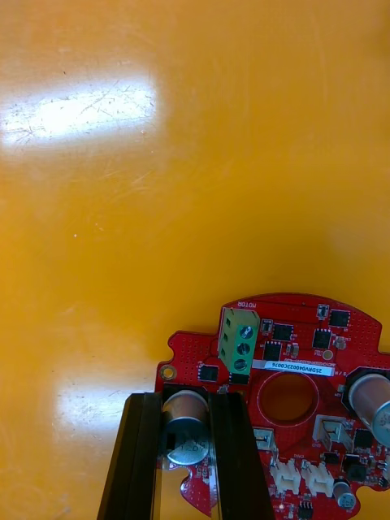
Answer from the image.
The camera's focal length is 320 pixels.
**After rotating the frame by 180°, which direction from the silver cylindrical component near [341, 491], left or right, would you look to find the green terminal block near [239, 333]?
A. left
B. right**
B.

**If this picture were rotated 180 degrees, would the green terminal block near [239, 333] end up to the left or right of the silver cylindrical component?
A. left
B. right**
B.

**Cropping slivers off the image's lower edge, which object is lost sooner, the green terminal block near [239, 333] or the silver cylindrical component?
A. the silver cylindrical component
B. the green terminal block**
A.

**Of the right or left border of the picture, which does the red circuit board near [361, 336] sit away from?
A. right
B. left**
B.

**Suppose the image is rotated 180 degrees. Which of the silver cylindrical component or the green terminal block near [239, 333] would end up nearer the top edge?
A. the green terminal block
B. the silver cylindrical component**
B.

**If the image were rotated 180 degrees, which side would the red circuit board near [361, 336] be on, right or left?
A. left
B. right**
A.

